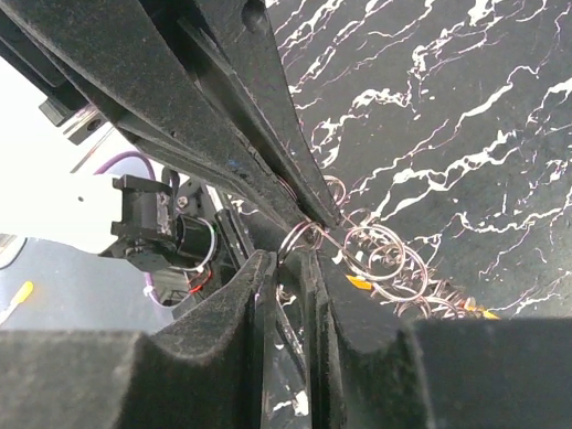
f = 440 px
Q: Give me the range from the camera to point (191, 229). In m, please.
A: 0.495 m
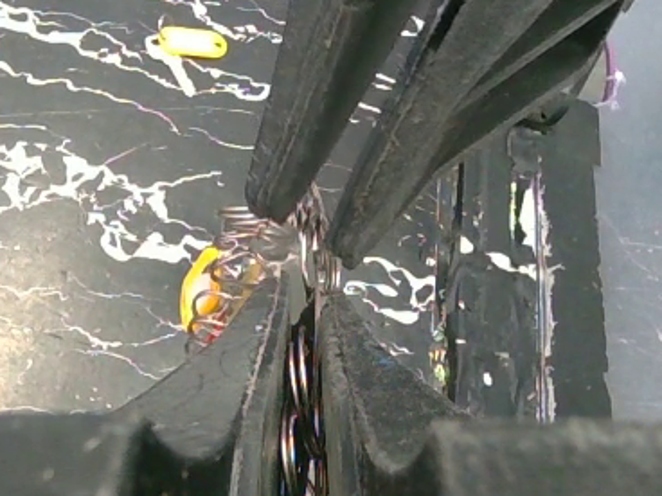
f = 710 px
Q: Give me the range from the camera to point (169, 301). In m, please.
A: 0.406 m
